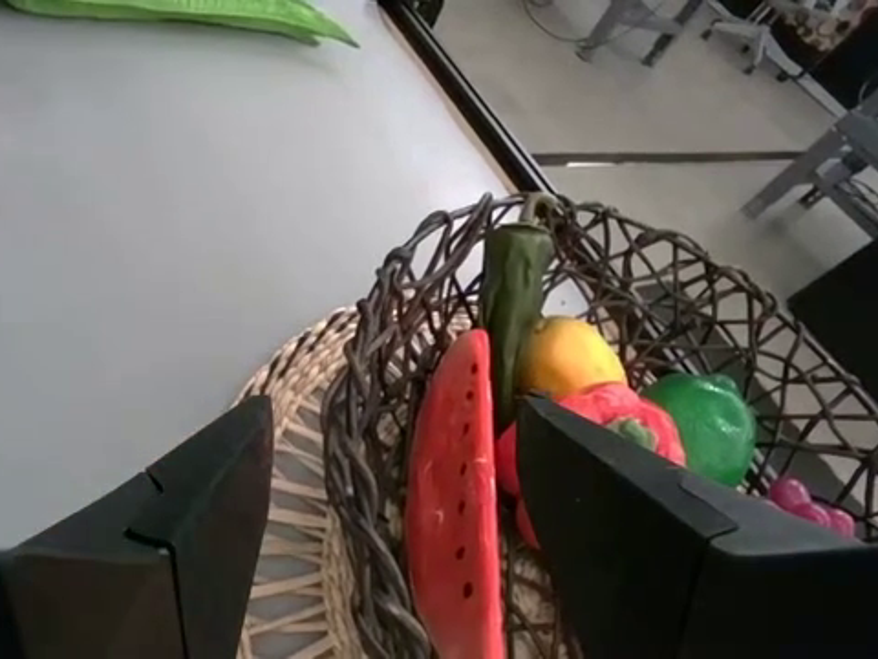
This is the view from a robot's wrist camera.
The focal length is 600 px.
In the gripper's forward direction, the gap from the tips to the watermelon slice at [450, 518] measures 4.0 inches.
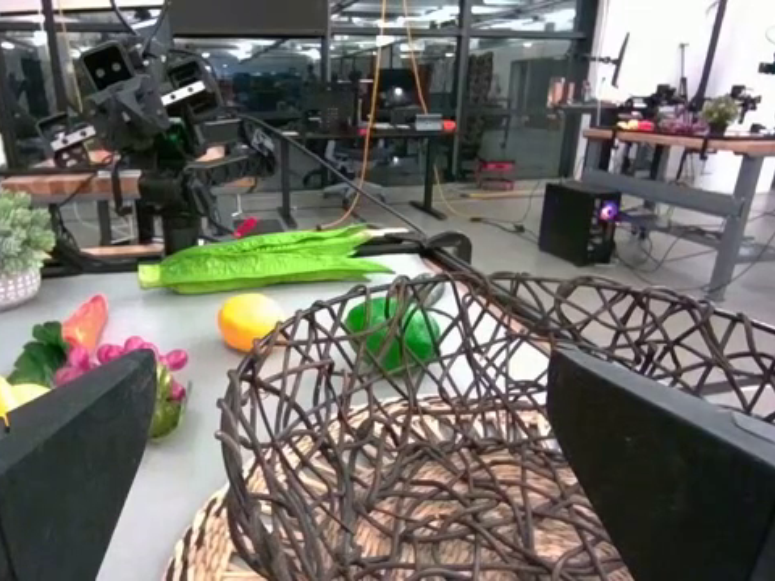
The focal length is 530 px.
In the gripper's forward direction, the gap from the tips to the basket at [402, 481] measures 6.9 inches.
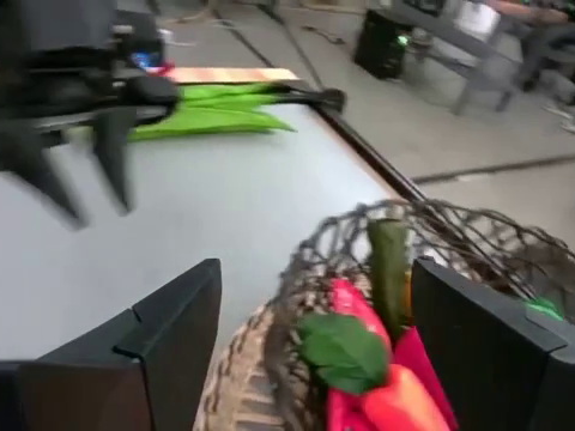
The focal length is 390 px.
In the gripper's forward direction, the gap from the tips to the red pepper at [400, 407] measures 3.0 inches.
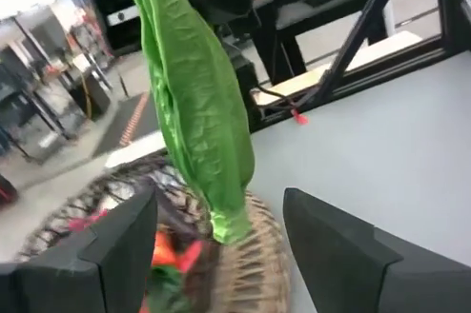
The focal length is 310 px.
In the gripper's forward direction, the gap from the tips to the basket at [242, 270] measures 7.9 inches.
